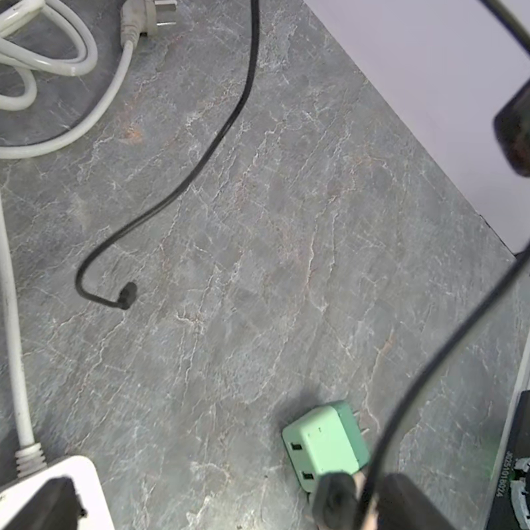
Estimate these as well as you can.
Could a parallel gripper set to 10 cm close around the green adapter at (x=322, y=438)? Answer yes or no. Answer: Yes
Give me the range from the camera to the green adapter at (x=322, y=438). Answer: Approximately 0.288 m
